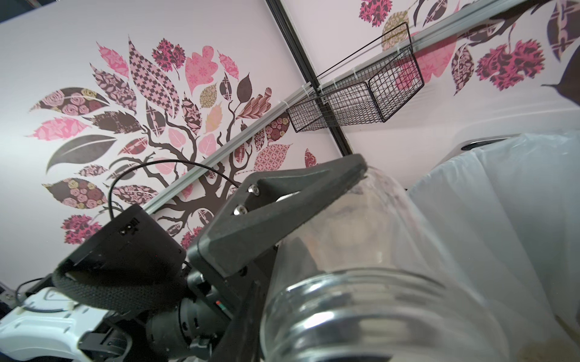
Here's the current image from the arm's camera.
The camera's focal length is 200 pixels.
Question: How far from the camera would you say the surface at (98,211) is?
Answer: 552 mm

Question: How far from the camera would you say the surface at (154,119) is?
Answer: 587 mm

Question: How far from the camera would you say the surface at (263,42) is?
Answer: 691 mm

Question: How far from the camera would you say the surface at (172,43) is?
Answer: 587 mm

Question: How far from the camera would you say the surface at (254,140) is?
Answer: 708 mm

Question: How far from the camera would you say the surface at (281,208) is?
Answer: 90 mm

